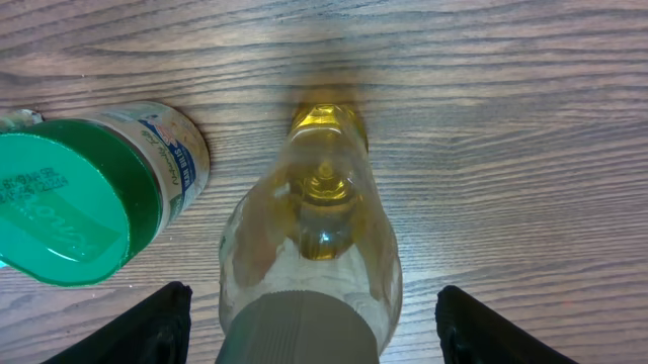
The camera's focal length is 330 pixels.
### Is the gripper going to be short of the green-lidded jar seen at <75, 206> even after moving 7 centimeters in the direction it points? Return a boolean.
false

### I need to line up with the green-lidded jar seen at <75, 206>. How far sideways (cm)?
The left/right displacement of the green-lidded jar seen at <75, 206> relative to the tool tip is 9.3 centimeters left.

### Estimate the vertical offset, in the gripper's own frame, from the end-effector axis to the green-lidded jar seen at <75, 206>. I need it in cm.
The vertical component of the green-lidded jar seen at <75, 206>'s offset from the gripper axis, in the wrist image, is 1.1 centimeters up.

